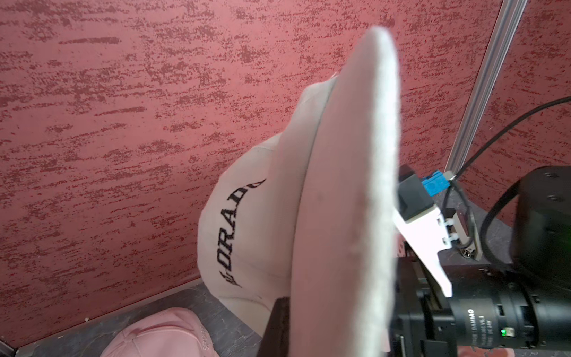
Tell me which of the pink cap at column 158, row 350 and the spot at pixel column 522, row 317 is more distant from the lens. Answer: pink cap at column 158, row 350
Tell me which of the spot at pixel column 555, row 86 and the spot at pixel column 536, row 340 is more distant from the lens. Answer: spot at pixel column 555, row 86
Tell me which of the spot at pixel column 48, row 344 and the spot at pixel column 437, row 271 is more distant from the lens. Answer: spot at pixel column 48, row 344
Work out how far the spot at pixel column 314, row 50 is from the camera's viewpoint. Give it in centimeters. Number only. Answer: 41.8
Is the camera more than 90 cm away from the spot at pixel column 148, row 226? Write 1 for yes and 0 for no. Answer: 0
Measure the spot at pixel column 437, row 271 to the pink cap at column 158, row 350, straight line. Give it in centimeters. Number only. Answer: 39.9
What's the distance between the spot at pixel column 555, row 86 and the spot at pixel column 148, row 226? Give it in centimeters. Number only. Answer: 92.7
